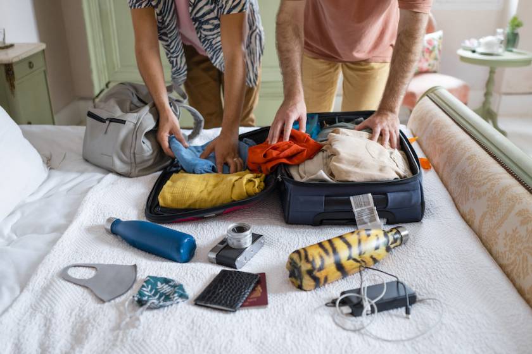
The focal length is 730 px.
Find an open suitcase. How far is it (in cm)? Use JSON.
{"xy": [312, 194], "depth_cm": 182.4}
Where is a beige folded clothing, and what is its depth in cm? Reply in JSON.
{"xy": [352, 160], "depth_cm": 185.9}
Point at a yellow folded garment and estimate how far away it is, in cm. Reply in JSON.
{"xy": [208, 189], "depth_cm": 193.0}
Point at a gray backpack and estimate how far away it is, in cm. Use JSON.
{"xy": [130, 130], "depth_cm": 214.3}
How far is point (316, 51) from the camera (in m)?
2.54
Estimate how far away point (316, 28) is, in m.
2.50
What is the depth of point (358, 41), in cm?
244.1
